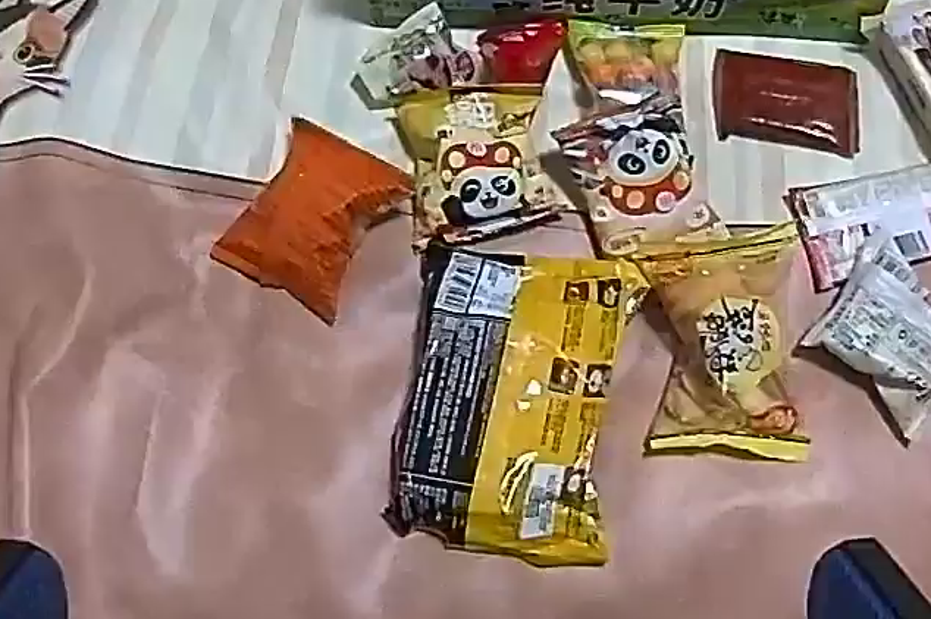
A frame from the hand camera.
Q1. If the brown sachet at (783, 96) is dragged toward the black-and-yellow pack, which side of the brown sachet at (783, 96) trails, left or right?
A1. right

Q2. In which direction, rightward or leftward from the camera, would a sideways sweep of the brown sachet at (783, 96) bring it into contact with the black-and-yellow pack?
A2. leftward

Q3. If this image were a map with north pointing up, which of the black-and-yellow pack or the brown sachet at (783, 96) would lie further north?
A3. the brown sachet

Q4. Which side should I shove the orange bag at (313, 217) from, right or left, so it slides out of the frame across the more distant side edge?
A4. left

